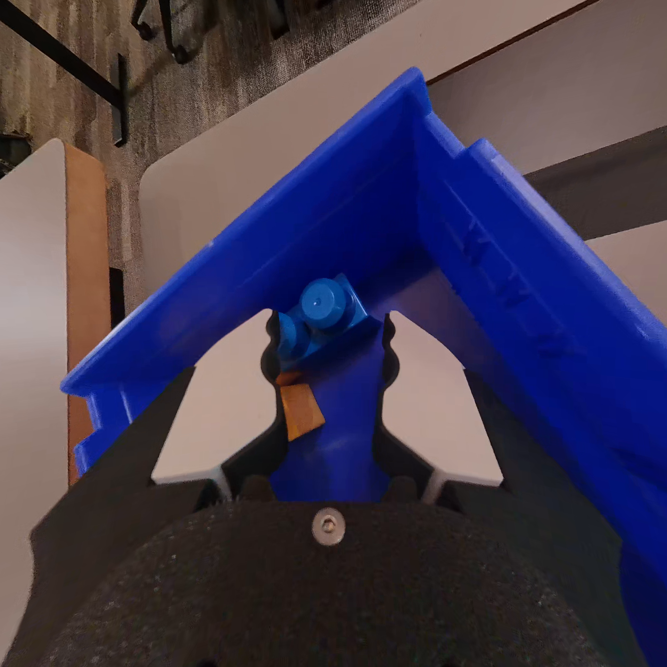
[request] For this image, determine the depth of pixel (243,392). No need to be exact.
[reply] Roughly 8 cm.
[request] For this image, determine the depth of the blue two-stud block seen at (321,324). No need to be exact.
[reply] Roughly 14 cm.
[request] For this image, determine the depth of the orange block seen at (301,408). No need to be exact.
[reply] Roughly 18 cm.
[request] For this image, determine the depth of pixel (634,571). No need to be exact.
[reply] Roughly 13 cm.
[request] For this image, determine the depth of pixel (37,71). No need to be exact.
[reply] Roughly 200 cm.
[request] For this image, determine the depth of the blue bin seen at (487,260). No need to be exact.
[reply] Roughly 11 cm.
